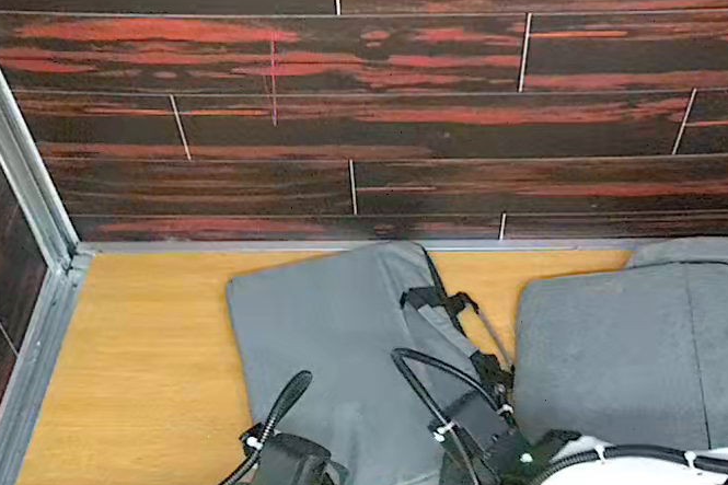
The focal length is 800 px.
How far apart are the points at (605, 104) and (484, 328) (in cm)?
33.9
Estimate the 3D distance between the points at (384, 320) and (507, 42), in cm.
38.7
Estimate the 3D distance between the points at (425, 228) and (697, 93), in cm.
42.5
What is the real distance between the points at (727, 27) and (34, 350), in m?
1.024
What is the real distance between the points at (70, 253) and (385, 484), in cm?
64.7
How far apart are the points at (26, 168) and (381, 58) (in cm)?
51.9
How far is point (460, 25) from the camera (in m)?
0.960
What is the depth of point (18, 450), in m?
1.025
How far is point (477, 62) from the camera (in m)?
0.977
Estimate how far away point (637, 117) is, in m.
1.060
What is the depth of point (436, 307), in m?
1.109
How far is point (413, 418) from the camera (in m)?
0.999
